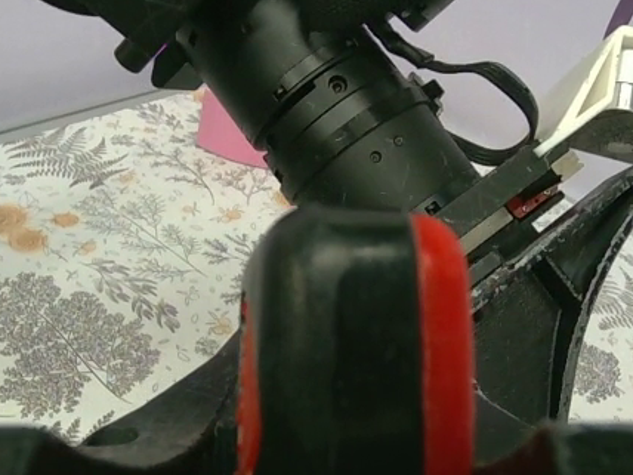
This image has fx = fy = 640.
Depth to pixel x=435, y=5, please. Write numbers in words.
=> eight inches
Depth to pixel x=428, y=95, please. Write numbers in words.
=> nine inches
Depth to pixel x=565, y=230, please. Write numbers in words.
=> seven inches
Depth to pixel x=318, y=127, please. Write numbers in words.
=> eight inches
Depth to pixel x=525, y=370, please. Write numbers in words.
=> seven inches
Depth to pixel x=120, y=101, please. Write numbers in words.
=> thirty-one inches
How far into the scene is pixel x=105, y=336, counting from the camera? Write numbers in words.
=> eighteen inches
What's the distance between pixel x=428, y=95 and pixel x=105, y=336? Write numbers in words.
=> thirteen inches
